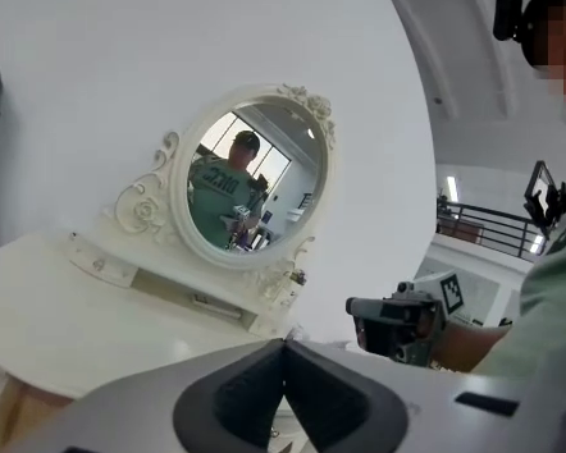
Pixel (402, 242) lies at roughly 126 cm from the camera.
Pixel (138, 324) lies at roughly 32 cm from the camera.
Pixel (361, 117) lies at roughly 80 cm from the camera.
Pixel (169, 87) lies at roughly 46 cm from the camera.
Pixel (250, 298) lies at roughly 67 cm from the camera.
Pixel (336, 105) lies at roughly 71 cm from the camera.
